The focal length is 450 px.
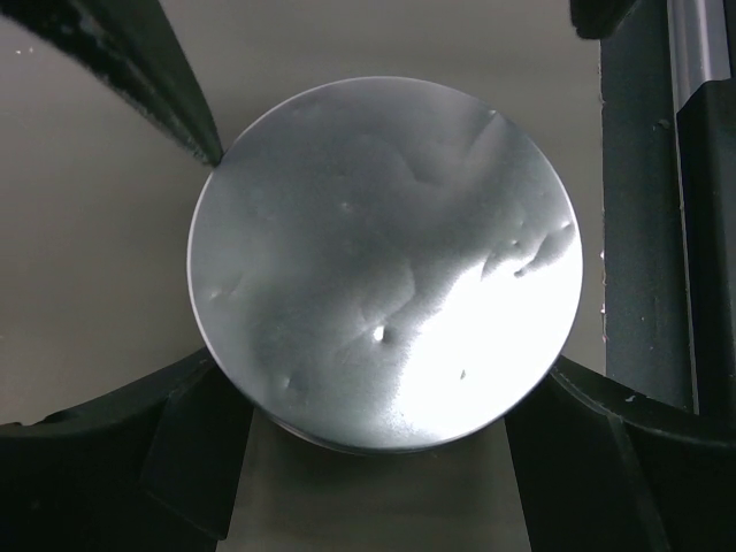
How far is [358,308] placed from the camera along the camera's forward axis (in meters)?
0.089

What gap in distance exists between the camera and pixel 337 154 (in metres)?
0.097

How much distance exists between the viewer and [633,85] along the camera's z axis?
0.197 m

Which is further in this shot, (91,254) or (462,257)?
(91,254)

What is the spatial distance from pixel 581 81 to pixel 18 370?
234mm

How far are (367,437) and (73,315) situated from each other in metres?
0.128

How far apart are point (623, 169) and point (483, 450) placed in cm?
12.9

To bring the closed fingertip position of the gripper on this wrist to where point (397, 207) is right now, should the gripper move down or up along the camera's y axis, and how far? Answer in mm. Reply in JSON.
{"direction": "up", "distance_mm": 34}

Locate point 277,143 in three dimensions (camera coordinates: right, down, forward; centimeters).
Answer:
(-2.1, -2.9, 9.8)

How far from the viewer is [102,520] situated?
6.6 centimetres

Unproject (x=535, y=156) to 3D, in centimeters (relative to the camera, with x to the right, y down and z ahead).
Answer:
(3.5, -2.6, 9.7)

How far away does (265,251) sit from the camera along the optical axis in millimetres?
92

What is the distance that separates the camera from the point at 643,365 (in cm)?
16.4

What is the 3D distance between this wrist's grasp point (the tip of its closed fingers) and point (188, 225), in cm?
8.0

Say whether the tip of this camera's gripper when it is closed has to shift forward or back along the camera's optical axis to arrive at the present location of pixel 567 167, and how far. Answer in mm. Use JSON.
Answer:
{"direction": "forward", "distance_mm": 20}

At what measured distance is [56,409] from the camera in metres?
0.147

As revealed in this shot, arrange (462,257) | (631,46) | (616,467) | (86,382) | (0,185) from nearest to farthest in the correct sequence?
(616,467)
(462,257)
(86,382)
(0,185)
(631,46)

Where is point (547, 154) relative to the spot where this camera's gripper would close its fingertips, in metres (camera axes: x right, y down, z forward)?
(0.065, -0.066, 0.021)

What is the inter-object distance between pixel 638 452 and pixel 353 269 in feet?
0.186

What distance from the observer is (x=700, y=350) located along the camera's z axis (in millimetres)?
161

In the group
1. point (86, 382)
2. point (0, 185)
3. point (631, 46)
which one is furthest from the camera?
point (631, 46)

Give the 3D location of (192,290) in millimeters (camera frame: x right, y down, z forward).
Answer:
(-37, 3, 90)

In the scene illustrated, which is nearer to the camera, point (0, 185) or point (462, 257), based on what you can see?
point (462, 257)

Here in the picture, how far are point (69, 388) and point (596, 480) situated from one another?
158mm

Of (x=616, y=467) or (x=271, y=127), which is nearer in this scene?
(x=616, y=467)

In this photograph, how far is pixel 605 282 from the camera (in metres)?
0.173
